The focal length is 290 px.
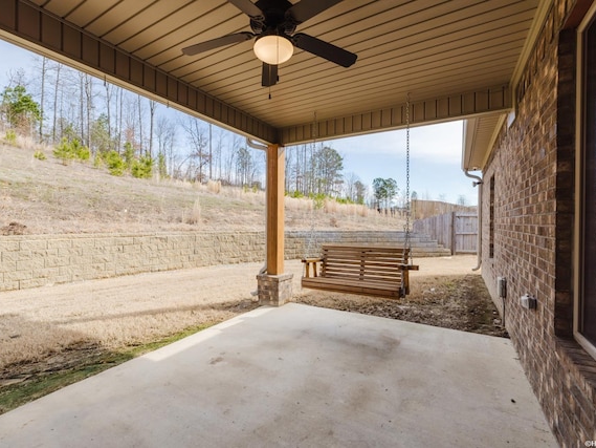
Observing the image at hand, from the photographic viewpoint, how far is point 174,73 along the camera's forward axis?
3036mm

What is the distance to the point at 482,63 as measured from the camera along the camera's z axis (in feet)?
9.38

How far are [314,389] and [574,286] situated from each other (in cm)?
180

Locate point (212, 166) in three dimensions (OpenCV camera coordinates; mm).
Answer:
(-5803, -3862, 19531)

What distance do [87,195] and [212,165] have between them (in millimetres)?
11374

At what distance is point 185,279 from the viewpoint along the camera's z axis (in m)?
6.46

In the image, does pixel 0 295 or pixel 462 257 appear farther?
pixel 462 257

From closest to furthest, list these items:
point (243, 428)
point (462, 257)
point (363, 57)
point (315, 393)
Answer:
point (243, 428) < point (315, 393) < point (363, 57) < point (462, 257)

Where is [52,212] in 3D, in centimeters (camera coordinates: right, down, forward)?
(-617, -29, 711)

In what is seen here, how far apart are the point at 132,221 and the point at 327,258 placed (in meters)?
6.43

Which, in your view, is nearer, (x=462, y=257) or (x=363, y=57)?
(x=363, y=57)

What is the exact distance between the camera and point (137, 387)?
2.23m

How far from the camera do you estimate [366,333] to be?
3.52 m

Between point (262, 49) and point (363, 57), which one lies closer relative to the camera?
point (262, 49)

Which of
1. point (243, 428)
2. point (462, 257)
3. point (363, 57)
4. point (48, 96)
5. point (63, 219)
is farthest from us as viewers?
point (48, 96)

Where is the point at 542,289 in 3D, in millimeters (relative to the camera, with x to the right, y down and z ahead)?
(1677, 449, 2122)

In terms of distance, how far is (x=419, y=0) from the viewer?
205 centimetres

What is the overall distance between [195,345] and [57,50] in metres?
2.84

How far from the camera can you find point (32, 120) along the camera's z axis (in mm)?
11564

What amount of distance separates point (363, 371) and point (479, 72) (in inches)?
121

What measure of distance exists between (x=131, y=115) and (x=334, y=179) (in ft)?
47.6

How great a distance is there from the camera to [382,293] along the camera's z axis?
3.60 meters

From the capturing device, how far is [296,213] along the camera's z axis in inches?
514
